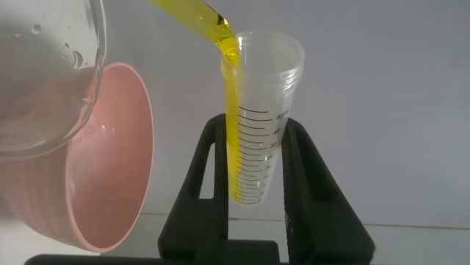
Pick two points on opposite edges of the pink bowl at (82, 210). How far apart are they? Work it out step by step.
Actual span: about 13.8 cm
Edge pixels: (32, 227), (151, 121)
Span in the image = sqrt((151 - 32)^2 + (227 - 121)^2) = 159 px
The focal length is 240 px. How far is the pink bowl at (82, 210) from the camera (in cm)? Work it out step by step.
Distance from the camera = focal length * actual span / span in the image = 240 * 13.8 / 159 = 20.8 cm
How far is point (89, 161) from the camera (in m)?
0.227
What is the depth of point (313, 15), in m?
0.248
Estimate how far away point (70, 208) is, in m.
0.130
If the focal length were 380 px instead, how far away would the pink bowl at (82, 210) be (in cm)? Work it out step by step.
Distance from the camera = focal length * actual span / span in the image = 380 * 13.8 / 159 = 33.0 cm
